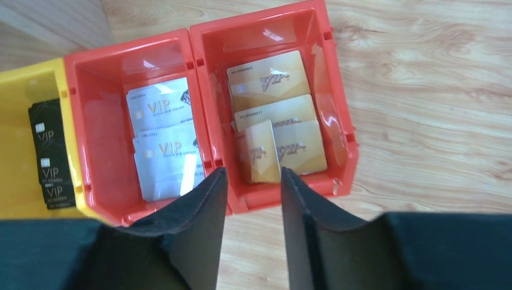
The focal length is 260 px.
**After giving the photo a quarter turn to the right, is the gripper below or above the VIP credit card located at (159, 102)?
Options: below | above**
below

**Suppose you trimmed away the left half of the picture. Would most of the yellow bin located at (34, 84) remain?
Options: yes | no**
no

